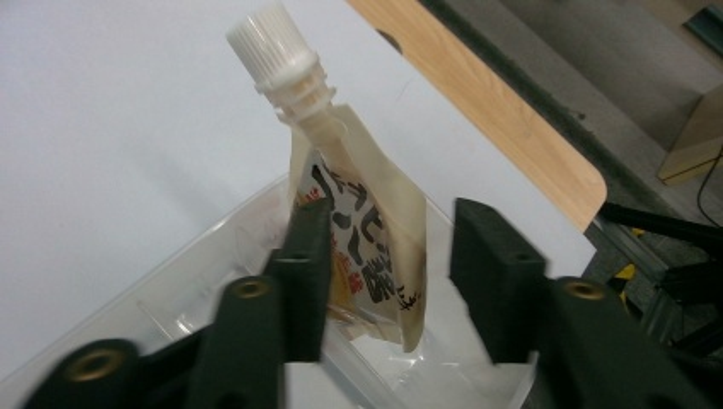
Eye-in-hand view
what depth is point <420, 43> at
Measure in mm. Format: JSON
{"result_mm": 359}
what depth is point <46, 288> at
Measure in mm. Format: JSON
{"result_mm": 196}
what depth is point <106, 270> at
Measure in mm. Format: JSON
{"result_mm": 206}
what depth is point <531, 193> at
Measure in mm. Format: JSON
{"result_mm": 302}
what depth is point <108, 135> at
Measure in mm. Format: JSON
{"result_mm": 233}
